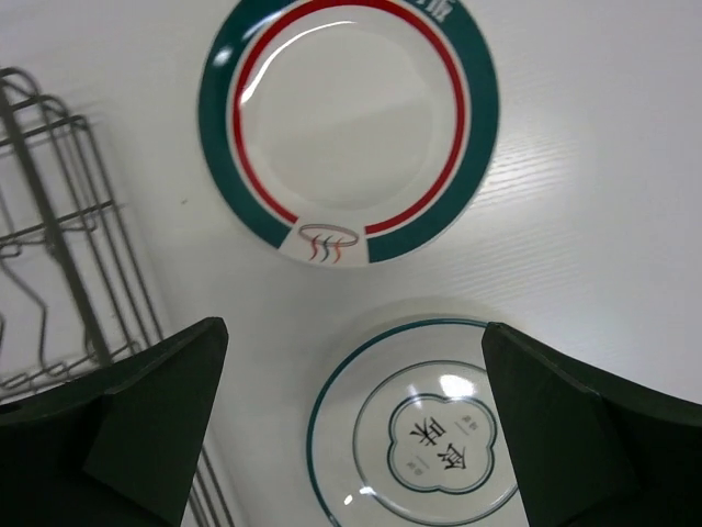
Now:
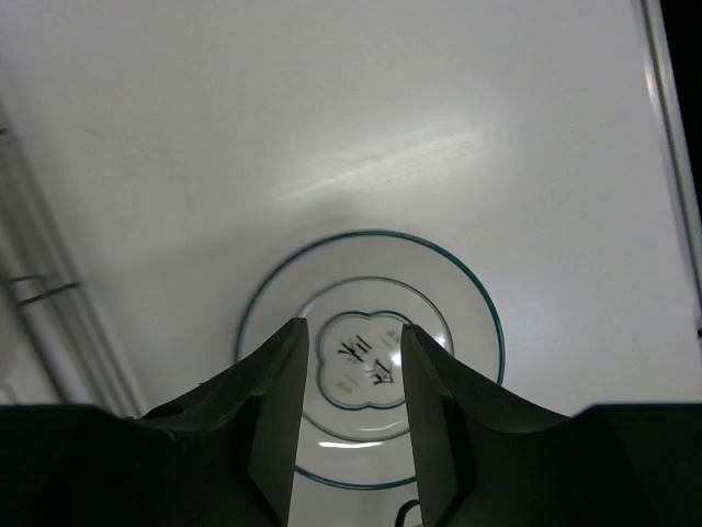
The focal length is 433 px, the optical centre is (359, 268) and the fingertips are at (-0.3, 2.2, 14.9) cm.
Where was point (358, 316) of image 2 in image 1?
[434, 398]
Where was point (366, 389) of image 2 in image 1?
[437, 472]
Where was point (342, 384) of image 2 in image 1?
[412, 465]
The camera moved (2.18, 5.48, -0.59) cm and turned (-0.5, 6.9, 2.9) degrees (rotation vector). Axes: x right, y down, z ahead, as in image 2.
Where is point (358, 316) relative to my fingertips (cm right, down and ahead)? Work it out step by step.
In image 1: (434, 398)
Lens distortion: small
Corrected for the turn = (434, 398) rotated by (0.5, -6.9, -2.9) degrees = (387, 389)
Shift in y = 389 - 316 = 73 px
Pixels from centre = 389 - 268 = 121 px
Depth = (focal length * move down - pixels from centre * move ahead) / shift = (433 * 5.48 - 121 * (-0.59)) / 73 = (2372.84 - (-71.39)) / 73 = 2444.23 / 73 = 33.5 cm
Right of the camera = (x - centre x) * depth / focal length = (358 - 359) * 33.5 / 433 = -0.1 cm
Down from the camera = (y - centre y) * depth / focal length = (316 - 268) * 33.5 / 433 = 3.7 cm
Offset = (right, down, depth) - fingertips = (-0.1, 3.7, 33.5) - (-0.3, 2.2, 14.9) = (0.2, 1.5, 18.6) cm
If I closed now, would that point be between the fingertips? no
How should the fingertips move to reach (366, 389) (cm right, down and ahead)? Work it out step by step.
In image 1: (437, 472)
Lens distortion: small
Corrected for the turn = (437, 472) rotated by (0.5, -6.9, -2.9) degrees = (394, 461)
Shift in y = 461 - 389 = 72 px
Pixels from centre = 461 - 268 = 193 px
Depth = (focal length * move down - pixels from centre * move ahead) / shift = (433 * 5.48 - 193 * (-0.59)) / 72 = (2372.84 - (-113.87)) / 72 = 2486.71 / 72 = 34.5 cm
Right of the camera = (x - centre x) * depth / focal length = (366 - 359) * 34.5 / 433 = 0.6 cm
Down from the camera = (y - centre y) * depth / focal length = (389 - 268) * 34.5 / 433 = 9.6 cm
Offset = (right, down, depth) - fingertips = (0.6, 9.6, 34.5) - (-0.3, 2.2, 14.9) = (0.9, 7.4, 19.6) cm
If I closed now, would that point be between the fingertips? no
